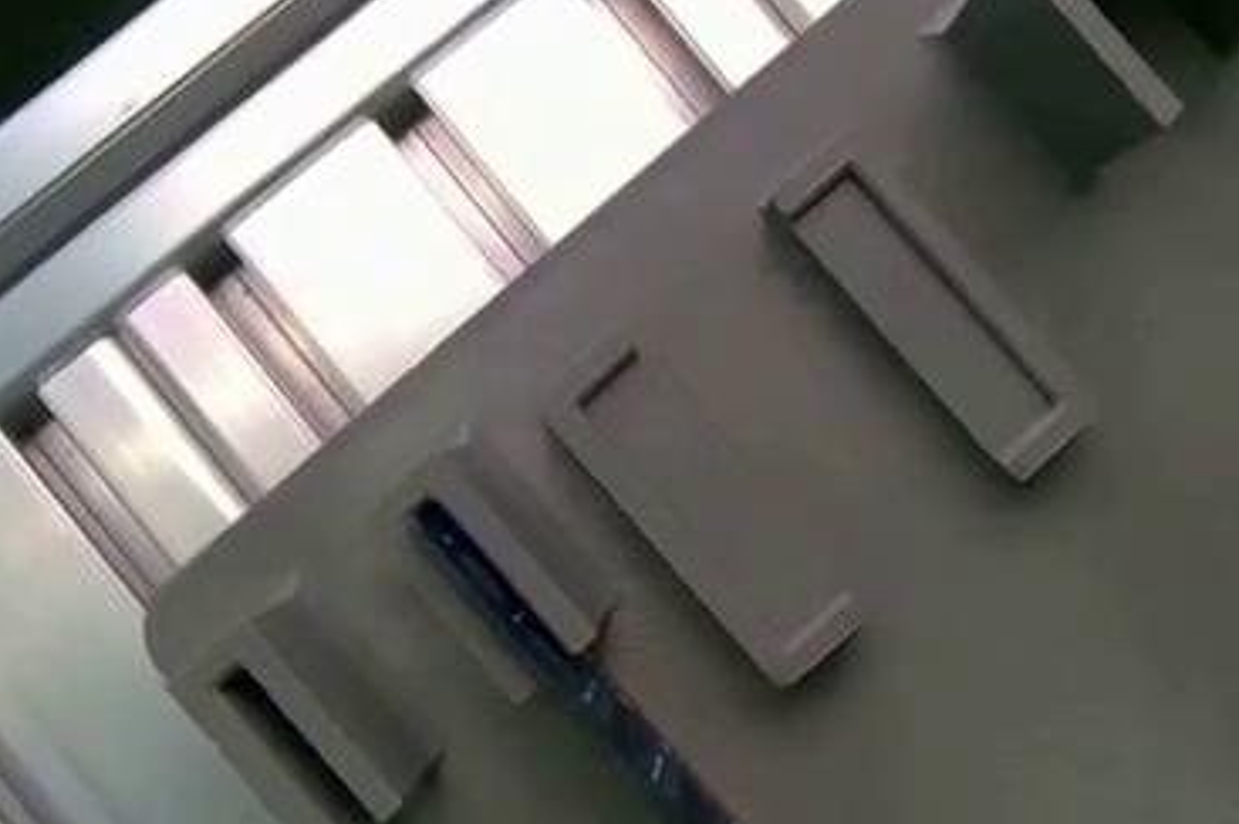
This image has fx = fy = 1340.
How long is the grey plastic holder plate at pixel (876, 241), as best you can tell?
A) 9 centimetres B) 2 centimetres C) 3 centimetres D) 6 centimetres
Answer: D
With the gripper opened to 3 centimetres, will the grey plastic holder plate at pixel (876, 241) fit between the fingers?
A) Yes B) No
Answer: A
